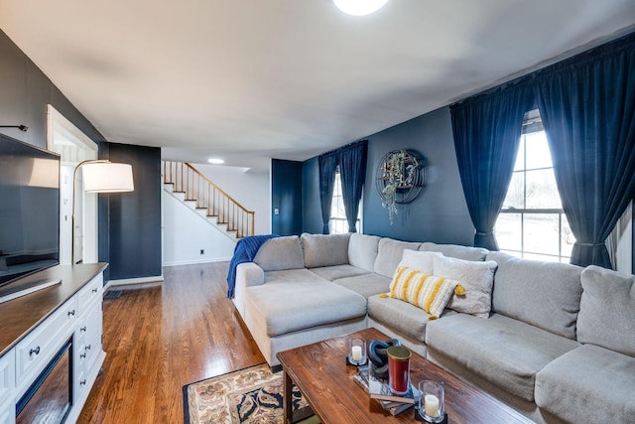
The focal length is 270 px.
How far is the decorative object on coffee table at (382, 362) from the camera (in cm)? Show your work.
Opposite edges: (384, 341), (384, 380)
True size ≈ 18.7 cm
Size in the image = 380 − 341 = 39 px
Distance = focal length × true size ÷ size in the image = 270 × 18.7 ÷ 39 = 129.5 cm
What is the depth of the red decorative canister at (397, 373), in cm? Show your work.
Opposite edges: (399, 345), (399, 395)
True size ≈ 21.7 cm
Size in the image = 395 − 345 = 50 px
Distance = focal length × true size ÷ size in the image = 270 × 21.7 ÷ 50 = 117.2 cm
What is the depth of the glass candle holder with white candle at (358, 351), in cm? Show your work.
Opposite edges: (357, 337), (357, 366)
True size ≈ 15.2 cm
Size in the image = 366 − 337 = 29 px
Distance = focal length × true size ÷ size in the image = 270 × 15.2 ÷ 29 = 141.5 cm
